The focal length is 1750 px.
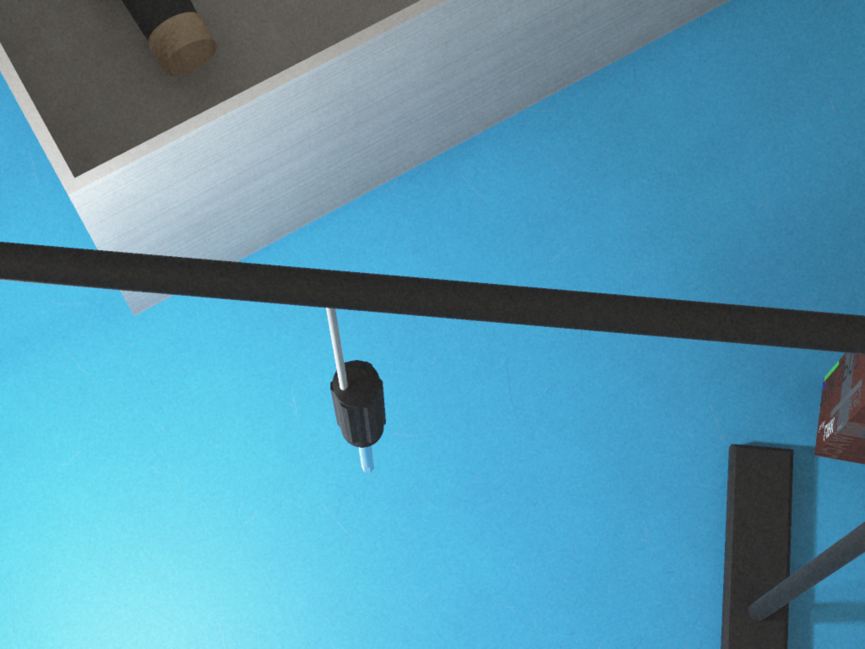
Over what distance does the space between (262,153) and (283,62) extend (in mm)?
146

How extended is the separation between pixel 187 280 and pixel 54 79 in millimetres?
546

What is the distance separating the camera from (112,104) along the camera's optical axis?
0.905 m

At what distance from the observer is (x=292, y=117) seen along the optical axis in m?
0.762

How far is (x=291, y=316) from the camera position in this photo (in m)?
0.876

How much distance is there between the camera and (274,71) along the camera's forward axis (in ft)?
2.988

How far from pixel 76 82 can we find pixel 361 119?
186 millimetres

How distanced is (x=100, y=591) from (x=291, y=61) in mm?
288

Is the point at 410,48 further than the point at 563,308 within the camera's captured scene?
Yes

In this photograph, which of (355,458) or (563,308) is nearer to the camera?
(563,308)

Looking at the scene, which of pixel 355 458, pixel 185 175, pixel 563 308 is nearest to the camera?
pixel 563 308

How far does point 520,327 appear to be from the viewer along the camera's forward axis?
2.872 feet

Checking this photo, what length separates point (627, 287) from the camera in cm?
88.2

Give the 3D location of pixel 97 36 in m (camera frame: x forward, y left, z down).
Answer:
(0.916, 0.175, -0.150)

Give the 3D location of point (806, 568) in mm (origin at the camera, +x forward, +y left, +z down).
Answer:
(700, -149, 97)

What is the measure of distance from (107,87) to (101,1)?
0.050m

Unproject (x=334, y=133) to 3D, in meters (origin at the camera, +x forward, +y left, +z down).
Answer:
(0.803, 0.045, -0.088)

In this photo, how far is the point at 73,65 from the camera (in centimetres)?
91.1

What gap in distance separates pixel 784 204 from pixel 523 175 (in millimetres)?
134

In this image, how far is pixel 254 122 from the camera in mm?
745

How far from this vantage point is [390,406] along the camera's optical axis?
0.863 m

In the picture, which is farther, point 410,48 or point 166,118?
point 166,118

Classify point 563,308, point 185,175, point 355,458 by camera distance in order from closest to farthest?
1. point 563,308
2. point 185,175
3. point 355,458
